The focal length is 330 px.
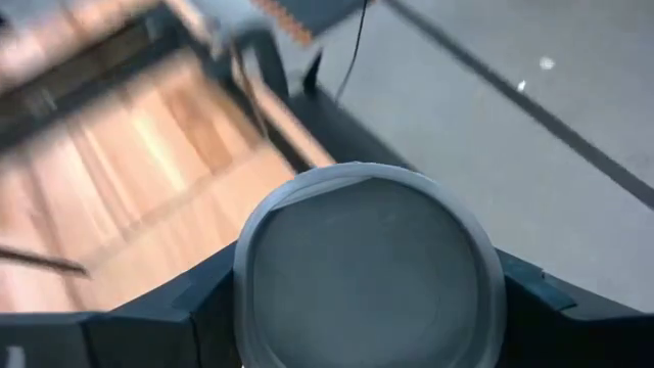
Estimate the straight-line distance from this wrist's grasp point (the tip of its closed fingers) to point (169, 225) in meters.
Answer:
0.246

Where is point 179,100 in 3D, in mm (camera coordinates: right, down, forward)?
(-182, -106, 415)

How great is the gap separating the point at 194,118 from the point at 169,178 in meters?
0.081

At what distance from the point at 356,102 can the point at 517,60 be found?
73.5 cm

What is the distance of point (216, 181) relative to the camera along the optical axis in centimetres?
31.6

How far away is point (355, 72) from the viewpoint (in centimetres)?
148.2

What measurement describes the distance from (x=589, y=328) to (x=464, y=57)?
1639mm

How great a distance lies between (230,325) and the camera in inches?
3.03

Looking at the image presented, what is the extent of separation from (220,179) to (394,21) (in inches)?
60.76

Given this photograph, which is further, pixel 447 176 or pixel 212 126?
pixel 447 176

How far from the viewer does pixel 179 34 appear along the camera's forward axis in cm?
44.0

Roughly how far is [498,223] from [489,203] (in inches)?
2.95

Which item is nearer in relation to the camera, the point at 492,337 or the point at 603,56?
the point at 492,337

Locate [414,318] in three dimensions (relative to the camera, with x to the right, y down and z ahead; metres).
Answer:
(0.025, 0.036, 0.092)

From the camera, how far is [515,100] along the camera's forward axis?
1.372m

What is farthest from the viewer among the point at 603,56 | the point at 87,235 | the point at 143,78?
the point at 603,56

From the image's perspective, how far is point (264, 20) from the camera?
1.323 feet

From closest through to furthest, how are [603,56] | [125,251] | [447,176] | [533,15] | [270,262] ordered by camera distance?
[270,262]
[125,251]
[447,176]
[603,56]
[533,15]

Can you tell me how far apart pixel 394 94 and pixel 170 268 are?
1296mm

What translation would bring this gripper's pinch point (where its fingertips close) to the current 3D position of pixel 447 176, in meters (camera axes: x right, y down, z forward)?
(0.450, -0.055, 1.154)

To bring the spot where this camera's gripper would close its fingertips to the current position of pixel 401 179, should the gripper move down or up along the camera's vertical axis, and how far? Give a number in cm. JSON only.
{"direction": "up", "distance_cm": 2.0}

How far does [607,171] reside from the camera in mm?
1231

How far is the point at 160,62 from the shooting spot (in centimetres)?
44.2

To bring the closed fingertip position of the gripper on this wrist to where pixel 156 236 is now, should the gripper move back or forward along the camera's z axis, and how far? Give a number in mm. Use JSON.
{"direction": "forward", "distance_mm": 190}

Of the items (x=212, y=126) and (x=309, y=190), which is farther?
(x=212, y=126)

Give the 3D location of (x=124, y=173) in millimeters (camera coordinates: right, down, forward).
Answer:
(-230, -15, 381)

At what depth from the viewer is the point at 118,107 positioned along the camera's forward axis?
1.372 feet
